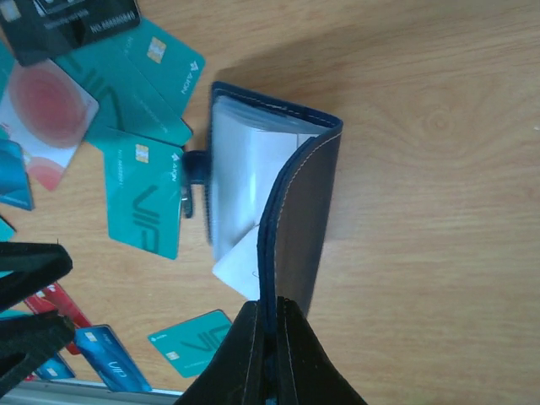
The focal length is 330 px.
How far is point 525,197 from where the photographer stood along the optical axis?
0.162 metres

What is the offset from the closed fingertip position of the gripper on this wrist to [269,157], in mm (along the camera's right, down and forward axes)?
(0, -50, 31)

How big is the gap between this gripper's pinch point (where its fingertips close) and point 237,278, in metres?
0.065

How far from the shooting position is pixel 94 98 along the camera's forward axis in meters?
0.192

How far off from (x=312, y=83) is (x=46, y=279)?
153mm

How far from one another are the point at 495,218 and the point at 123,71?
0.213 meters

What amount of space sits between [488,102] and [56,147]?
0.806ft

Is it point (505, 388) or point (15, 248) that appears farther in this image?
point (505, 388)

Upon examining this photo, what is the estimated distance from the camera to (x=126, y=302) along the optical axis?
26.7cm

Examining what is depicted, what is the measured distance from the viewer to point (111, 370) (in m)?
0.315

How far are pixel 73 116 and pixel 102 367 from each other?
24.5 cm

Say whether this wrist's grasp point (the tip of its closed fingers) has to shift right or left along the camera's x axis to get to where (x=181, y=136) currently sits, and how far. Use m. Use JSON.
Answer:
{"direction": "left", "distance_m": 0.050}

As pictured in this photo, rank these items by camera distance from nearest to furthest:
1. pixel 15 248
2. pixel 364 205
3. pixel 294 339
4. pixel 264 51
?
pixel 294 339 < pixel 15 248 < pixel 264 51 < pixel 364 205

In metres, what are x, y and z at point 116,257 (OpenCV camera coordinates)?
(-0.113, 0.043, 0.247)

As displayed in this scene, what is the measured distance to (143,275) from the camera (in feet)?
0.814

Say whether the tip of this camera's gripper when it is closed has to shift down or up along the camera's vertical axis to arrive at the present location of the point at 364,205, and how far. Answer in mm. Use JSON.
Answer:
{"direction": "up", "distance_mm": 31}

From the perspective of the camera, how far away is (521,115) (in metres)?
0.147

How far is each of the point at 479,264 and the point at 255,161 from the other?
0.143m

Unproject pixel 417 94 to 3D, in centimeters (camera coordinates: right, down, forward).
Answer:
(7.0, -4.9, 15.3)

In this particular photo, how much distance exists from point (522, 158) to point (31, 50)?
0.869 feet

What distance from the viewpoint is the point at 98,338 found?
0.296m

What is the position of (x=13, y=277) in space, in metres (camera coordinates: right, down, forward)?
(-0.111, 0.034, 0.143)

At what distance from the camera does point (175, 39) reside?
0.167 m

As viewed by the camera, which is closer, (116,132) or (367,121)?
(367,121)

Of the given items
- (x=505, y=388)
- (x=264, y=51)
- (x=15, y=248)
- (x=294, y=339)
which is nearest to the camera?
(x=294, y=339)

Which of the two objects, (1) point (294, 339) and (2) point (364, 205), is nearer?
(1) point (294, 339)

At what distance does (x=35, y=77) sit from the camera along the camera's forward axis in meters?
0.194
